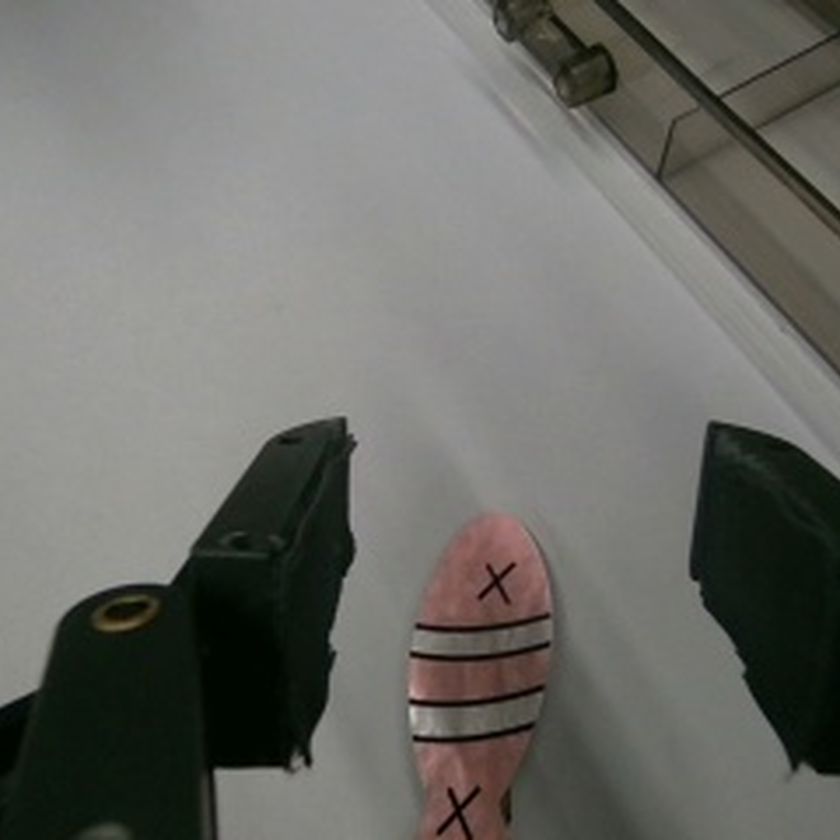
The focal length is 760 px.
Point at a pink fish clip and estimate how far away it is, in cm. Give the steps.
Location: (481, 635)
Edges: (411, 677), (547, 677)
Apparent span = 547 - 411 = 136 px
Real span ≈ 2.2 cm
Distance = focal length * real span / apparent span = 760 * 2.2 / 136 = 12.3 cm
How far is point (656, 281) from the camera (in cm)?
16.1
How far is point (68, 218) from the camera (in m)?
0.17
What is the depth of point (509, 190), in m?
0.17
